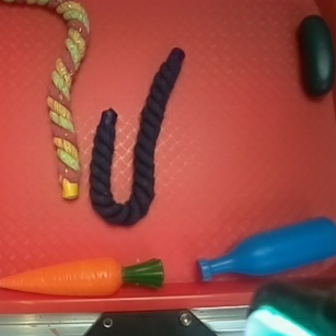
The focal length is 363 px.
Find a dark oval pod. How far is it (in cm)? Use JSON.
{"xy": [315, 56], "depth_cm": 29.7}
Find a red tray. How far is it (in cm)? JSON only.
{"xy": [114, 6], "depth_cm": 31.4}
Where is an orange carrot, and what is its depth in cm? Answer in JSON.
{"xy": [66, 277], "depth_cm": 27.7}
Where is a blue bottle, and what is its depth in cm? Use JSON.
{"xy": [271, 250], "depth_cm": 27.0}
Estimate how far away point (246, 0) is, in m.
0.317
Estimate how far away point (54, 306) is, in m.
0.279
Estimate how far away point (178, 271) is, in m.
0.296
